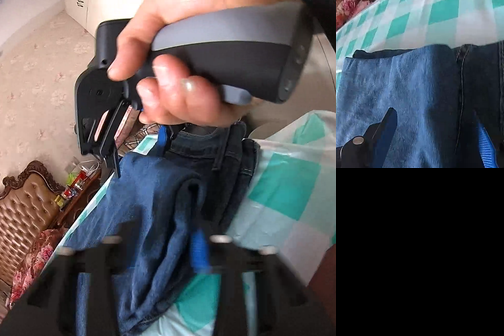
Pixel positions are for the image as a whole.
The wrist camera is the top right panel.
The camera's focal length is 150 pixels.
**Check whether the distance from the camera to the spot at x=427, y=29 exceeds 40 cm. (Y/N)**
N.

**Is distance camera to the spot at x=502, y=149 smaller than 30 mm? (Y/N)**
N.

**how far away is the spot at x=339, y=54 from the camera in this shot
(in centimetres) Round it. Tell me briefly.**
Measured from the camera, the spot at x=339, y=54 is 51 cm away.

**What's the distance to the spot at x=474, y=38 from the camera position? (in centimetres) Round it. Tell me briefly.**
The camera sees the spot at x=474, y=38 at a depth of 18 cm.

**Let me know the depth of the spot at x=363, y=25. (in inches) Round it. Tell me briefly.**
The camera is separated from the spot at x=363, y=25 by 18 in.

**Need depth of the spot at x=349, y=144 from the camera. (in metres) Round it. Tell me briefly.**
The depth of the spot at x=349, y=144 is 0.07 m.

